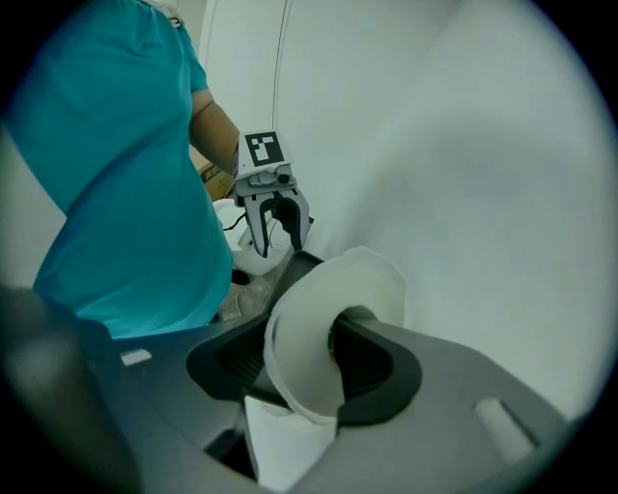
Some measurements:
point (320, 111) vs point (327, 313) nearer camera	point (327, 313)
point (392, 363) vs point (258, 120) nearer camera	point (392, 363)
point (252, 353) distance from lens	0.068 metres
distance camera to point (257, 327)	0.075 metres
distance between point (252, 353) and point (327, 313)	0.051 metres
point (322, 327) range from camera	0.082 metres
